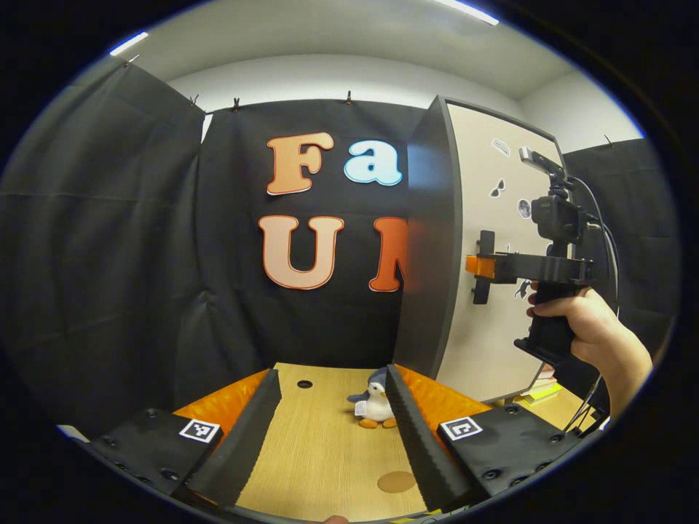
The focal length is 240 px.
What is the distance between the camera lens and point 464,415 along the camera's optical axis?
7.6cm

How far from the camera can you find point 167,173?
2.076 ft

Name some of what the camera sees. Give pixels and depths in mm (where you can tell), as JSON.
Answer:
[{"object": "wooden table", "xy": [317, 466]}, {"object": "cabinet", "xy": [430, 240], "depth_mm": 547}, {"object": "coaster", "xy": [396, 481]}]

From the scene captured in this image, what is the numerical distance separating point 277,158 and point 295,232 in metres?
0.393

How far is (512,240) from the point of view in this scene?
1.338 feet

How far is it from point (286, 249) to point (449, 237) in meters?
0.638

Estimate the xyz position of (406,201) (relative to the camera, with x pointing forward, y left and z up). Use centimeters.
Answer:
(91.6, -24.0, 28.4)

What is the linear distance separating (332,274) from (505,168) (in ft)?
2.365

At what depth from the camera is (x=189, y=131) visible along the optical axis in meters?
0.715

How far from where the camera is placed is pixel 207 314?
0.810 meters

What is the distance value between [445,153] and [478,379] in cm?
59.8

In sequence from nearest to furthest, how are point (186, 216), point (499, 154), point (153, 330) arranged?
point (499, 154) → point (153, 330) → point (186, 216)

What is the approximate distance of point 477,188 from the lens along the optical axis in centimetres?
40.1

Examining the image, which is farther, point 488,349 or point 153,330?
point 153,330

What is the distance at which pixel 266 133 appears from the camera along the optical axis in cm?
88.0

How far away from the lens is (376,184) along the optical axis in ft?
2.999

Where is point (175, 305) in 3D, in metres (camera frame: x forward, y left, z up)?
(0.682, 0.646, -0.185)

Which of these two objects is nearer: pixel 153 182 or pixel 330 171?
pixel 153 182
